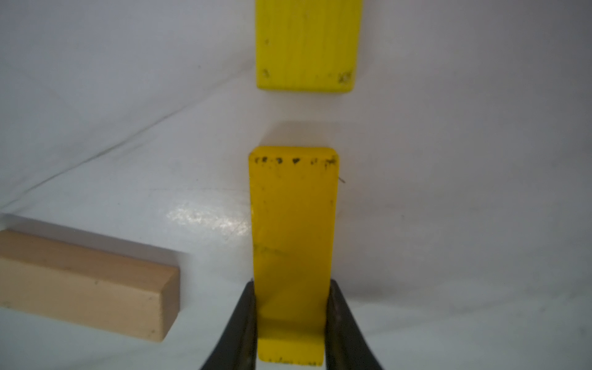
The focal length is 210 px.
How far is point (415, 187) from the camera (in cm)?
7.9
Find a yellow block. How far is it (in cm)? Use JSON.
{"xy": [294, 175], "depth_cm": 6.5}
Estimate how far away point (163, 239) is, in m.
0.094
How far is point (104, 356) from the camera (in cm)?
11.8
